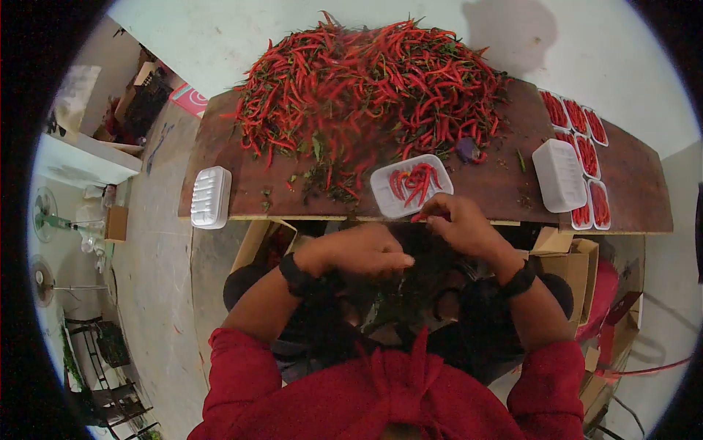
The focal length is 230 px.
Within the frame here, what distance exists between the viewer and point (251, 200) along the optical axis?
424 mm

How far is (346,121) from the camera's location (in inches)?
15.69

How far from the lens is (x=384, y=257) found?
0.284 metres

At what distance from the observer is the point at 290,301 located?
290 mm

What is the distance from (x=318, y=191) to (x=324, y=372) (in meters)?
0.321

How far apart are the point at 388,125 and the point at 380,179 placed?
11.3cm

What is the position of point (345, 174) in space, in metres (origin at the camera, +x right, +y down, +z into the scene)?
(-0.048, -0.108, 0.406)

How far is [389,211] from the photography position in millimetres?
386

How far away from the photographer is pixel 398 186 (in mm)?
391

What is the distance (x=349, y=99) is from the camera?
0.371 meters

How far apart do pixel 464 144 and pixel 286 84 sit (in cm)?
36.4

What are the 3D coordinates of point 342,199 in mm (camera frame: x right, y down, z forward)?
(-52, -60, 402)

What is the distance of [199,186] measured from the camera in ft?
1.258

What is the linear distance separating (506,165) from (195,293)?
115.6 centimetres

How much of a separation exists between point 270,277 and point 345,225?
0.172 metres

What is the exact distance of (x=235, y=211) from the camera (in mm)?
426

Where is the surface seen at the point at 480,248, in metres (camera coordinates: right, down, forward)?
(0.137, 0.019, 0.258)
